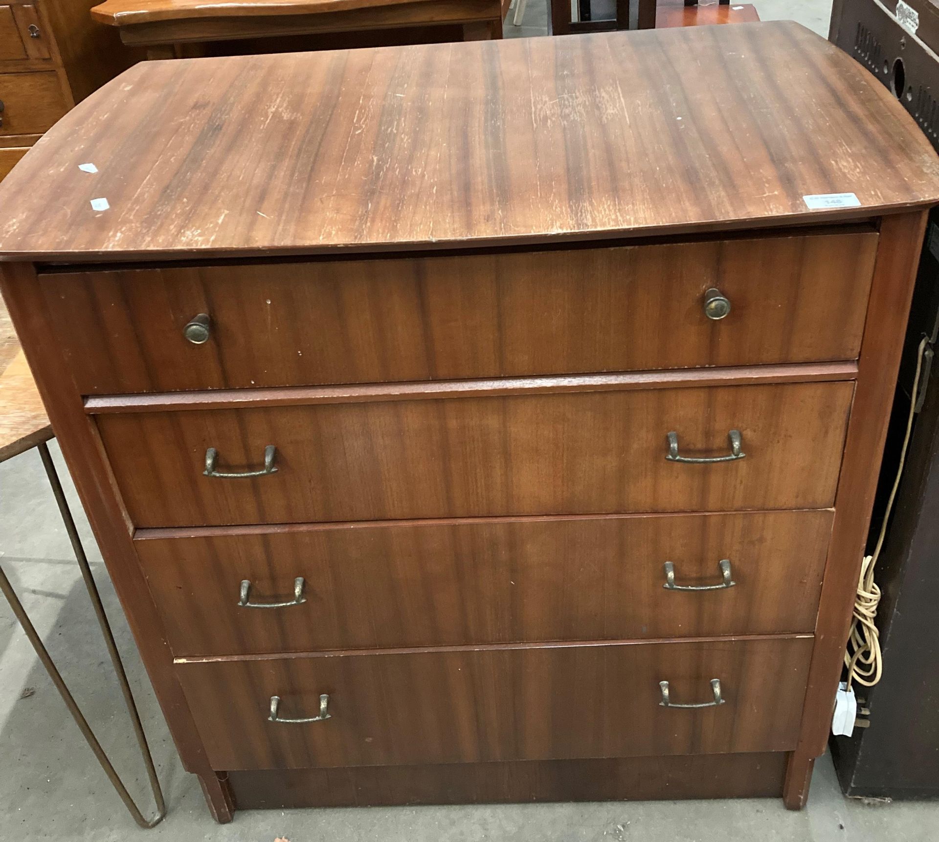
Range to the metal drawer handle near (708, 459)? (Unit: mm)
About 1233 mm.
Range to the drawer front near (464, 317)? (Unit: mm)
About 1164 mm.
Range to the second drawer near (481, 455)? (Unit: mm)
About 1247 mm.
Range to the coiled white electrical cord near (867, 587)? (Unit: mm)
About 1422 mm.
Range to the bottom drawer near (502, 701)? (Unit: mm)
About 1442 mm.
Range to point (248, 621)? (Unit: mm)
About 1368 mm.
